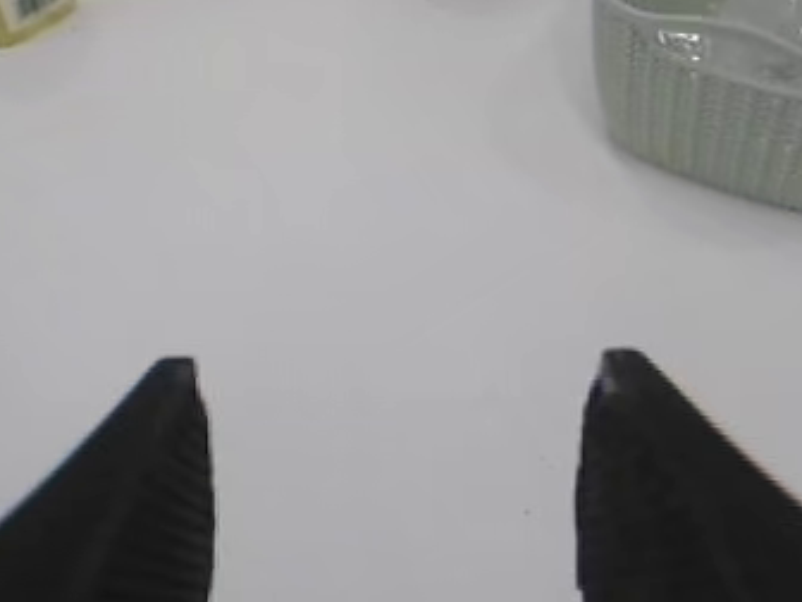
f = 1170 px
The basket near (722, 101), relative to the gripper: left side or right side?
Right.
How much more must the gripper move forward for its fingers to be level with the basket in metres?
About 0.336 m.
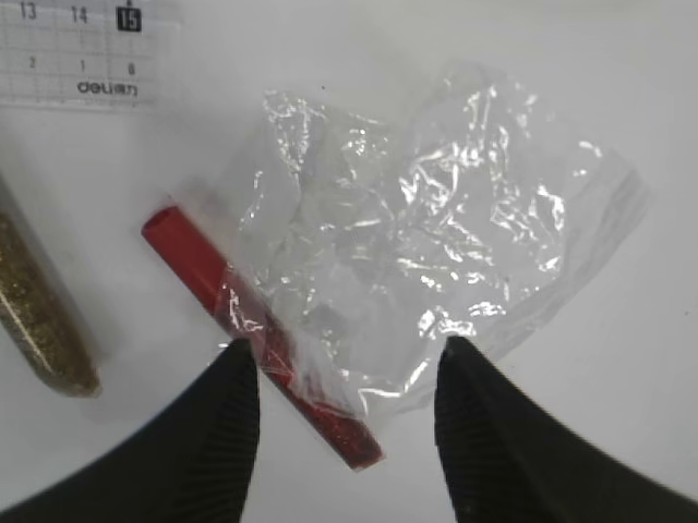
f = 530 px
The ruler, relative to the gripper: left side or right side?
Left.
How much more must the gripper move forward for its fingers to be level with the ruler in metres?
About 0.026 m.
